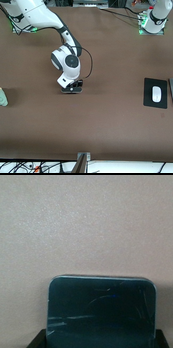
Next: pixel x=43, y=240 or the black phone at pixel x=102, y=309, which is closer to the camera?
the black phone at pixel x=102, y=309
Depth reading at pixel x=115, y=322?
about 13.1 cm
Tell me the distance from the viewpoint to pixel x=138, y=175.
about 14.6 cm
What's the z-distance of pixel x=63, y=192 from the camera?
about 15.3 cm
